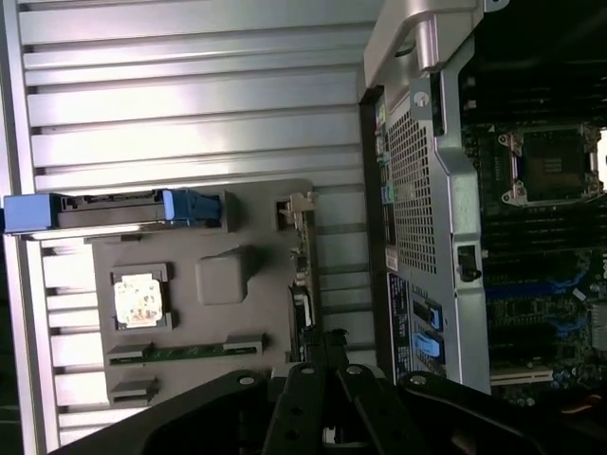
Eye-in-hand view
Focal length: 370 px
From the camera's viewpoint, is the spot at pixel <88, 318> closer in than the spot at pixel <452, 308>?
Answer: No
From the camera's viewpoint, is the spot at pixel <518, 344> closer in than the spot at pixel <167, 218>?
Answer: No
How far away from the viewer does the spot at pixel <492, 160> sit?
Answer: The camera is 35.1 cm from the spot at pixel <492, 160>.
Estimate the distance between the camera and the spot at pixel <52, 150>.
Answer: It's about 36.4 cm away.
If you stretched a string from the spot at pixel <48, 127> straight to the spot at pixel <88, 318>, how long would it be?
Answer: Looks like 19.3 cm.
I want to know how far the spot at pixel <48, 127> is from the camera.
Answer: About 36.5 cm.
